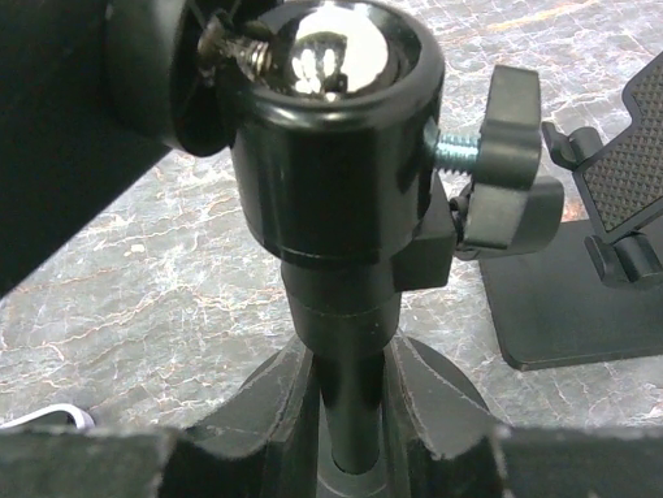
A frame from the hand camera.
* **range delta the surface at (x=185, y=251) minus the surface at (x=238, y=375) (centimetres):** 4.5
* **measured depth of the surface at (x=302, y=213) (centimetres):** 7.1
* **range to the surface at (x=445, y=238) (centimetres):** 8.4
* **the surface at (x=99, y=284) depth (from camera) (centimetres):** 27.3
* **the surface at (x=124, y=298) vs the surface at (x=113, y=98) closest:** surface at (x=113, y=98)
